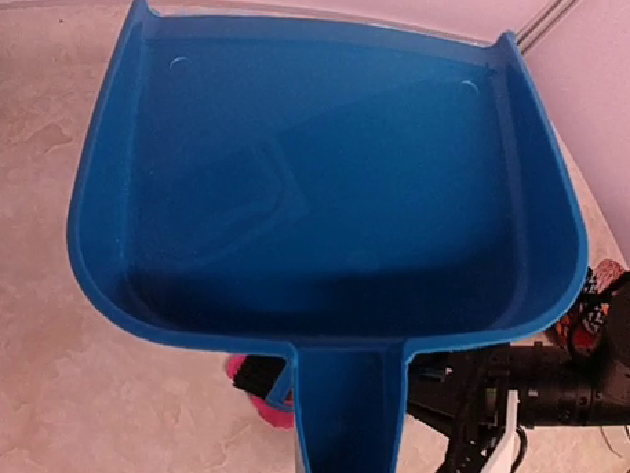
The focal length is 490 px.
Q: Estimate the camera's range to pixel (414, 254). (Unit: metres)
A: I'd say 0.119 m.
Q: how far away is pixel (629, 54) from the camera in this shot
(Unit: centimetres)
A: Its depth is about 68.5 cm.
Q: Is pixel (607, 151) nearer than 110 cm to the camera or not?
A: yes
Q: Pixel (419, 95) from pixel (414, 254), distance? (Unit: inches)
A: Roughly 1.9 in in a straight line.
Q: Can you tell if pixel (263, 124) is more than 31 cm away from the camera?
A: no
